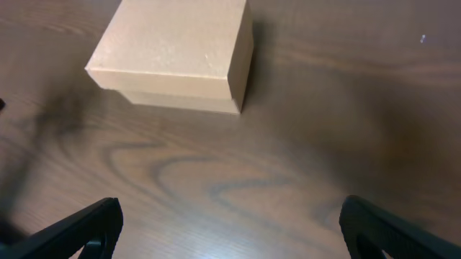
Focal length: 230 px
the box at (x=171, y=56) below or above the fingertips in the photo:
above
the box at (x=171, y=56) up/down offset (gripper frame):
3.3 cm up
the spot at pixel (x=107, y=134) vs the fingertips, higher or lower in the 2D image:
higher
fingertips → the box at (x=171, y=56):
23.6 cm
